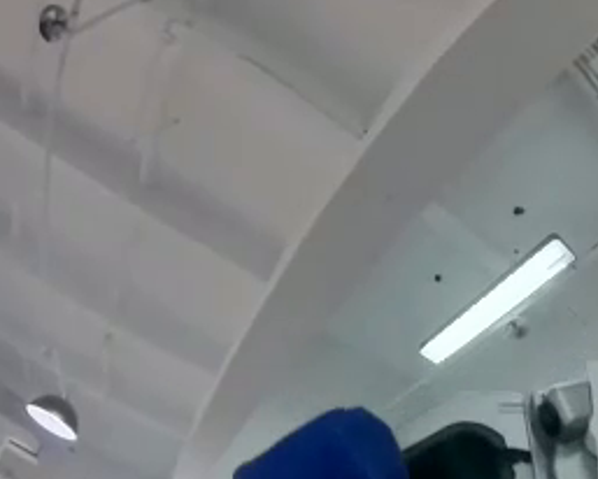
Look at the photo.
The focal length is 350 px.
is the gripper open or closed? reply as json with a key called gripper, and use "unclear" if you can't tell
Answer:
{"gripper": "unclear"}
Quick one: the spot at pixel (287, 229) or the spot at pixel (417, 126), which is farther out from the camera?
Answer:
spot at pixel (287, 229)
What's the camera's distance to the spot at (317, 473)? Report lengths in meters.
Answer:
0.13
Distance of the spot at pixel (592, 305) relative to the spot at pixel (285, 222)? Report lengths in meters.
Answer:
2.44
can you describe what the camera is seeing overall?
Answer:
the camera is pointed up at a pale ceiling with a wide curved band running across it. there are lit lamps on both sides of the band. a few objects poke into view along the bottom edge, though it's hard to say what they are.
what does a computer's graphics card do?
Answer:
it handles the work of drawing images and video so they can be shown on the screen.
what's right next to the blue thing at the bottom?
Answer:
a black or very dark object is right next to it, on its right.
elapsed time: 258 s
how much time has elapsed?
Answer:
258 seconds
